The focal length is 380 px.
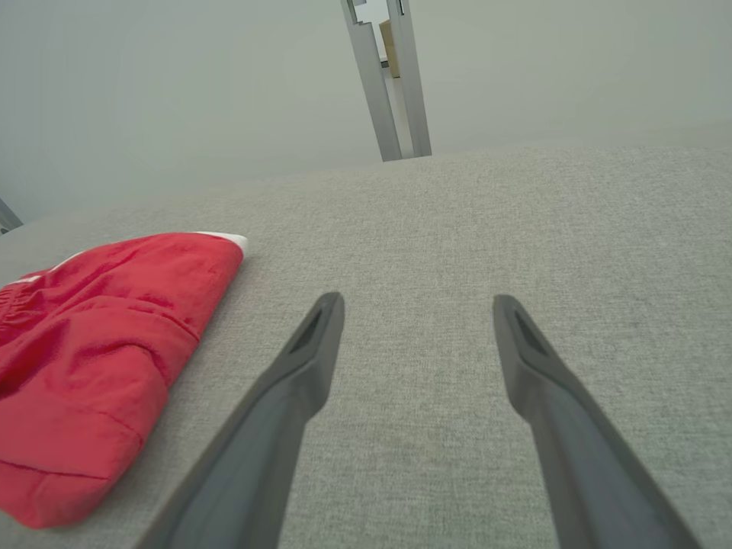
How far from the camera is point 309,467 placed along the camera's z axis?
159mm

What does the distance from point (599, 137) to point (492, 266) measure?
21.6 centimetres

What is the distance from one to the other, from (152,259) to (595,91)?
2.099ft

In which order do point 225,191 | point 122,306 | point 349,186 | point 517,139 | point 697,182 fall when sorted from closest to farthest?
1. point 122,306
2. point 697,182
3. point 349,186
4. point 225,191
5. point 517,139

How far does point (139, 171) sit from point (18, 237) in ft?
1.23

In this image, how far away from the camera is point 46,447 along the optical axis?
0.17 meters

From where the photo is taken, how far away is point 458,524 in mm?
129

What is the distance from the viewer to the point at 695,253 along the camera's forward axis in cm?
18.5

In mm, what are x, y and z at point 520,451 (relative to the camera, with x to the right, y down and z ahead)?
(59, 68, 138)

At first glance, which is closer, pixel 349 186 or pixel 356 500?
pixel 356 500

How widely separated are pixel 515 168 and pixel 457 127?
36.2 cm

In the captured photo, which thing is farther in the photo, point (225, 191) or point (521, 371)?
point (225, 191)

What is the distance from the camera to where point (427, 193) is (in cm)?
30.3

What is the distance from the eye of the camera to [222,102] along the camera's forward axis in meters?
0.69

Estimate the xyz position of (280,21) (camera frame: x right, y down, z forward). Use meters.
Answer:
(-0.131, -0.391, 0.590)

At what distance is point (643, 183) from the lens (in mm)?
245

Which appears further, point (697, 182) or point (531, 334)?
point (697, 182)

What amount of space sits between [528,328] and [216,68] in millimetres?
734

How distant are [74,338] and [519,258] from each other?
237mm

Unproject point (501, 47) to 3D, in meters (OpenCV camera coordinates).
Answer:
(0.203, -0.340, 0.541)

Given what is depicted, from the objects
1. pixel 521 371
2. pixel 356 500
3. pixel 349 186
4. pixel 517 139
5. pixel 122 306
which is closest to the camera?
pixel 521 371

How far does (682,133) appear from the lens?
0.30 m

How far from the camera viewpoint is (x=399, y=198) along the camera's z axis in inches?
12.10
